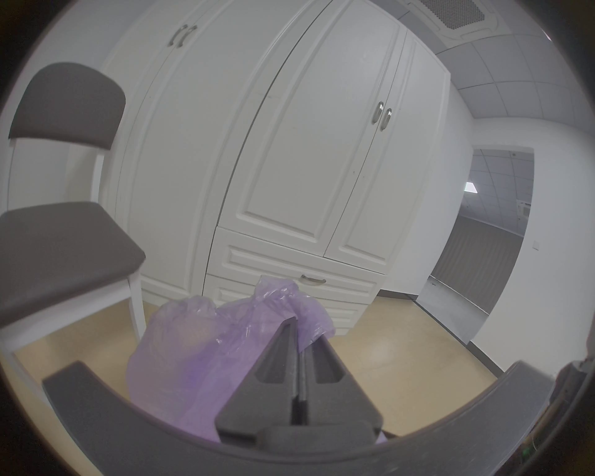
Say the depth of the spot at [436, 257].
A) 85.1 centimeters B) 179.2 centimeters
B)
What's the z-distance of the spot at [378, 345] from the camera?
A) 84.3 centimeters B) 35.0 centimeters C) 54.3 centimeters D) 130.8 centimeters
A)
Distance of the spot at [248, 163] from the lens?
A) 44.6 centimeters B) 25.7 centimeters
A)
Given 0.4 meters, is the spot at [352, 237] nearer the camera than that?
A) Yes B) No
B)
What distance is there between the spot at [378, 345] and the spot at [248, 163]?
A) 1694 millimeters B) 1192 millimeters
B)
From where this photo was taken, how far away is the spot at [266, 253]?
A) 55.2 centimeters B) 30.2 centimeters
A)
